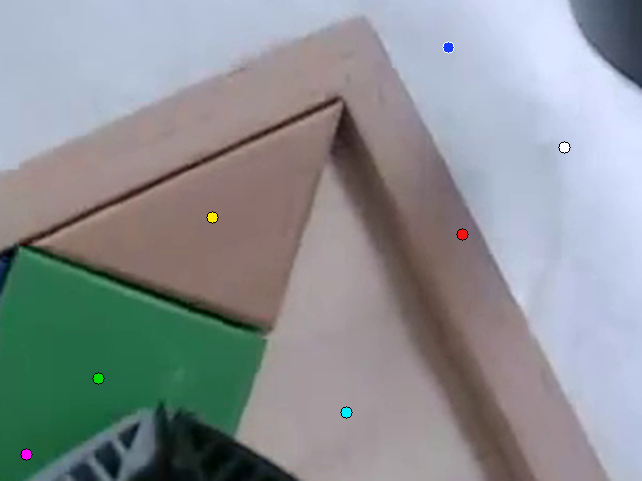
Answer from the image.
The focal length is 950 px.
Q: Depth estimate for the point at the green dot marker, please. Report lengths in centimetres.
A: 12.7
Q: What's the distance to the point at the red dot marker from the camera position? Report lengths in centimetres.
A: 14.4
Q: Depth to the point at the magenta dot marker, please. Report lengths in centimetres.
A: 12.3
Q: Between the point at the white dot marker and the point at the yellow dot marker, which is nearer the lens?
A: point at the yellow dot marker
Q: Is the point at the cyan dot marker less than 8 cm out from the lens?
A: No
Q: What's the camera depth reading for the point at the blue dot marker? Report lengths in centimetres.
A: 15.7
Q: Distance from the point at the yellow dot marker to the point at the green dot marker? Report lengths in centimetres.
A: 2.8
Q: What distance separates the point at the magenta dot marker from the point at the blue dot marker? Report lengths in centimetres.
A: 9.0
